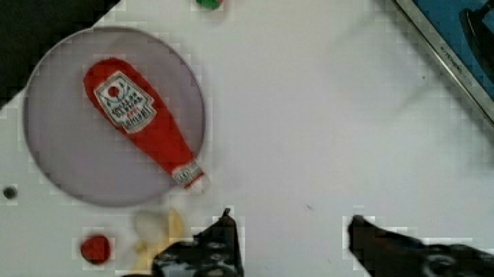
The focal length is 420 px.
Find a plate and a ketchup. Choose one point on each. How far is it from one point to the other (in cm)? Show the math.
Plate: pixel (56, 147), depth ~ 56.4 cm
Ketchup: pixel (144, 124), depth ~ 53.1 cm
Difference across the image ~ 12.7 cm
Depth difference = 56.4 - 53.1 = 3.3 cm
Total distance = sqrt(difference across the image**2 + depth difference**2) = sqrt(12.7**2 + 3.3**2) = 13.1 cm
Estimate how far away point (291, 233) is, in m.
0.584
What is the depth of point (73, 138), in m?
0.571
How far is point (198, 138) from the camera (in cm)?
57.8
